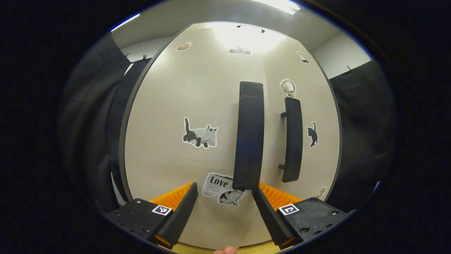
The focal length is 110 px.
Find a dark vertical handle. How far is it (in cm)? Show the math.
Position in the image: (251, 107)
Edges: (237, 135), (263, 137)
Span in the image = √((263 − 237)² + (137 − 135)²) = 26 px
Actual span ≈ 3.1 cm
Distance = focal length × actual span / span in the image = 110 × 3.1 / 26 = 13.1 cm
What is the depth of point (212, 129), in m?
0.162
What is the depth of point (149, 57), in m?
0.637
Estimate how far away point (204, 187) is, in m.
0.142
